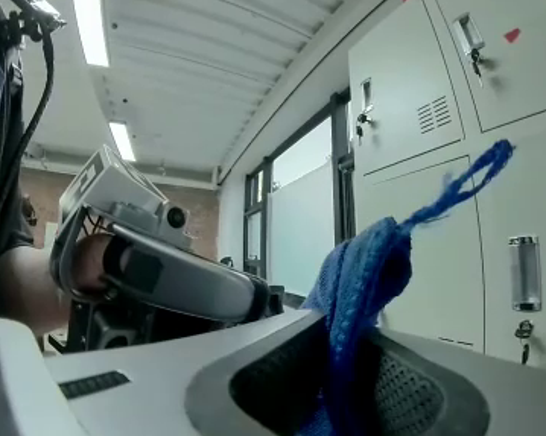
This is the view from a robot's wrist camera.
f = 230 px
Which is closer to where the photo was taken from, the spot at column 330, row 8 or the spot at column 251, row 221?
The spot at column 330, row 8
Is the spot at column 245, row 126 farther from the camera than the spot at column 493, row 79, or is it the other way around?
The spot at column 245, row 126
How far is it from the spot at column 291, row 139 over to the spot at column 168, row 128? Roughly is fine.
1.8 m
